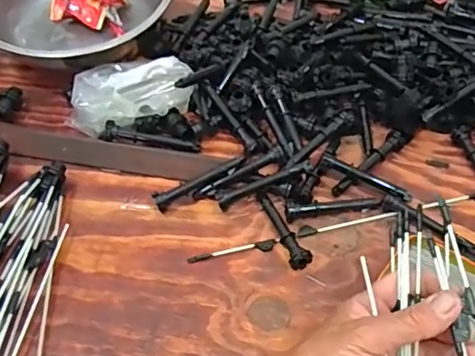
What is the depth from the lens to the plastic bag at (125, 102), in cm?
56.2
